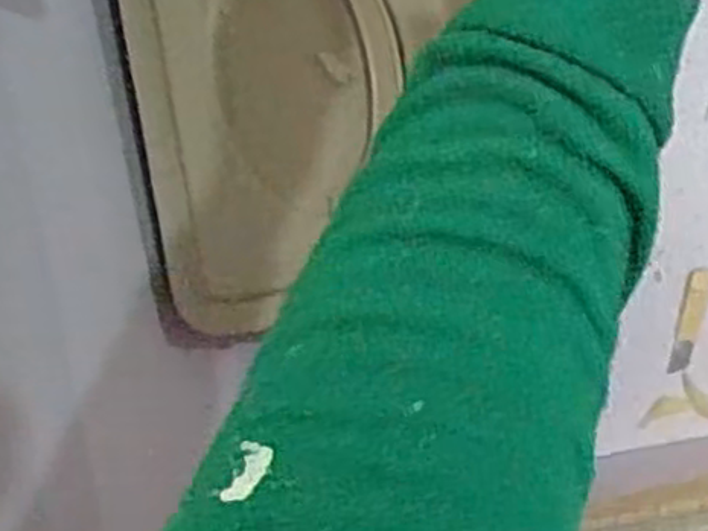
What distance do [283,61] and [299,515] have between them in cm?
59.9

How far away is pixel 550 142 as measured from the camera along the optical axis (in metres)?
0.226

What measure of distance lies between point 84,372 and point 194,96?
0.224m

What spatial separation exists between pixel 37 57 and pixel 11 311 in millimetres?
171

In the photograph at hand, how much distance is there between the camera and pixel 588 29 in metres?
0.230

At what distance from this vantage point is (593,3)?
0.755 feet

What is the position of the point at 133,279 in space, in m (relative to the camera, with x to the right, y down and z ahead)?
(-0.150, 0.009, 0.748)

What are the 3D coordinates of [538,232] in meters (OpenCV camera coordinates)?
(0.040, -0.007, 0.225)

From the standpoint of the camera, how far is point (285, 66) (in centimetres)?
77.7

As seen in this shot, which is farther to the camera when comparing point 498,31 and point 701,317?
point 701,317

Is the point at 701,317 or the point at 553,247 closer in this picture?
the point at 553,247

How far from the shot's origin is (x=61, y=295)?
2.210 feet

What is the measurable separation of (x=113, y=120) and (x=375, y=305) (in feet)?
1.893

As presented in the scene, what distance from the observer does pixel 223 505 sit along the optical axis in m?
0.215

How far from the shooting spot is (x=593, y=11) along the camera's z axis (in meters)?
0.230

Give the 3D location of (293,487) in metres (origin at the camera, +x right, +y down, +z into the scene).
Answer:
(-0.012, 0.044, 0.214)

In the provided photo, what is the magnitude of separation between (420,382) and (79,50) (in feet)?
1.908

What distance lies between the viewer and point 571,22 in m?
0.229

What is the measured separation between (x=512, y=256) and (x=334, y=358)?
0.144 feet

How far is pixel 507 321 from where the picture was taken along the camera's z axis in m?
0.223
